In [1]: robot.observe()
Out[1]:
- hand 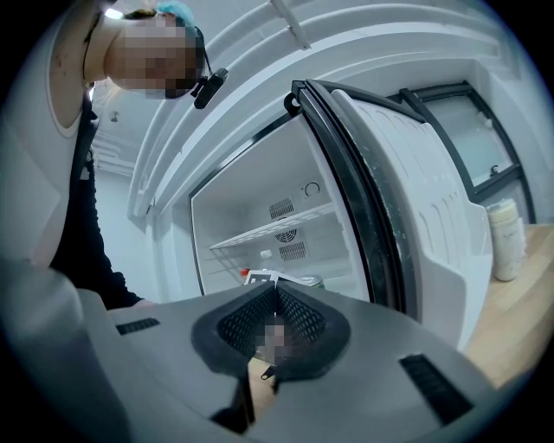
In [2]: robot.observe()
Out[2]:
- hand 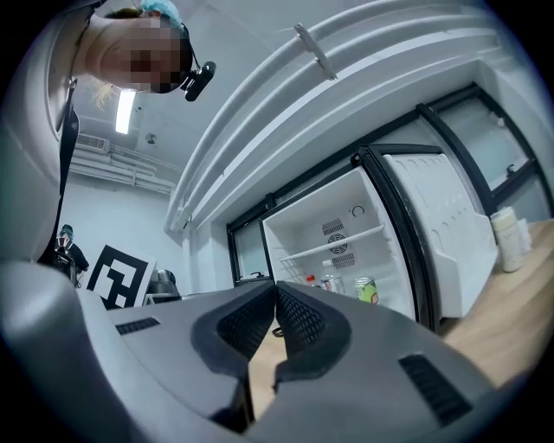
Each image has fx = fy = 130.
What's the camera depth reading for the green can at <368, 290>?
Roughly 29.8 cm
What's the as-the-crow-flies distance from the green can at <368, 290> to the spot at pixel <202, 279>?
Roughly 209.8 cm
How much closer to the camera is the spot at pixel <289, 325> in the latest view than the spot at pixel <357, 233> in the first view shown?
5.9 cm
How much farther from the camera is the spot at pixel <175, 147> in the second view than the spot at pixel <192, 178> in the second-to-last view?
68.9 cm
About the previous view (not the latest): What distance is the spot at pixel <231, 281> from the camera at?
Roughly 37.3 cm
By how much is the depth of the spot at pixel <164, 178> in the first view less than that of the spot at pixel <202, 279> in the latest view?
49.3 cm
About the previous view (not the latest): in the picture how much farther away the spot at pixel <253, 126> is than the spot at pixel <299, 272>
Roughly 40.3 cm
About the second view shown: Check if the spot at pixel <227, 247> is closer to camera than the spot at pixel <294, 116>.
No
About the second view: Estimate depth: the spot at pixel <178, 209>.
Roughly 167.3 cm
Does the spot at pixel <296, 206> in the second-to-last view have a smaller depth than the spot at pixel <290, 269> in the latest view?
Yes
